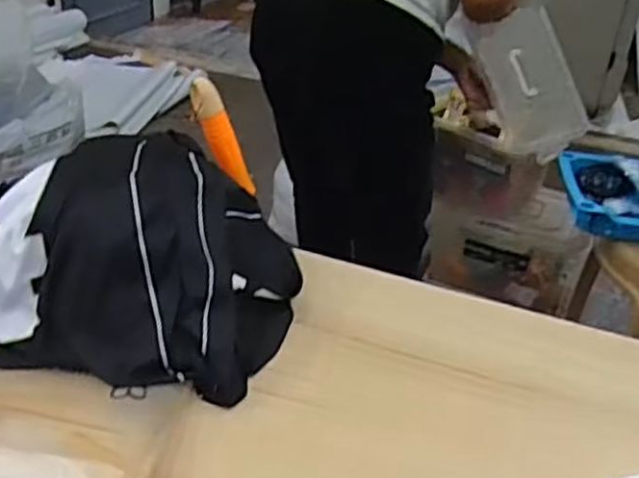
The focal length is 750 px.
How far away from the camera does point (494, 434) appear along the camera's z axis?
1.971 feet

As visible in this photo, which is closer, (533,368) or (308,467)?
(308,467)

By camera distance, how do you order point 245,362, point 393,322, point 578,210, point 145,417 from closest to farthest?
point 145,417
point 245,362
point 393,322
point 578,210

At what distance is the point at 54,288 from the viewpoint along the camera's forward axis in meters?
0.597

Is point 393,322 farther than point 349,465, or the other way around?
point 393,322

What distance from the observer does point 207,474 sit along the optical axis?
0.547 m

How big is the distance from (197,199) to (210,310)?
3.88 inches

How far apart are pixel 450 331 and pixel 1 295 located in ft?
1.288

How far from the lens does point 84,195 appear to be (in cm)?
61.4

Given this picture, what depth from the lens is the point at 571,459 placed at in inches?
22.63

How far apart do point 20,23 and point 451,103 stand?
109.6 centimetres

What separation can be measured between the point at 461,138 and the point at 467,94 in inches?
3.59

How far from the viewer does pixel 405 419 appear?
2.003 ft

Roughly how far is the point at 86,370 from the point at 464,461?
306 mm

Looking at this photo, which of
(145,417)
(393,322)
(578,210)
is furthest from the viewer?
(578,210)

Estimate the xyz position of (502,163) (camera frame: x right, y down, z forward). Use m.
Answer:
(0.376, -0.156, 1.558)

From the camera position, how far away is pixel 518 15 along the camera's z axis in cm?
154.3

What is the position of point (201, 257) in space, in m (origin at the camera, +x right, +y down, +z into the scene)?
(-0.098, 0.015, 0.613)

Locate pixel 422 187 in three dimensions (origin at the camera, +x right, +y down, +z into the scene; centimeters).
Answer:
(19.3, -9.7, 141.3)

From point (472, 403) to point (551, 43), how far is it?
3.783 feet

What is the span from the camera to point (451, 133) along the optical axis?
1.610 m

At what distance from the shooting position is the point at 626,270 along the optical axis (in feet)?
4.513
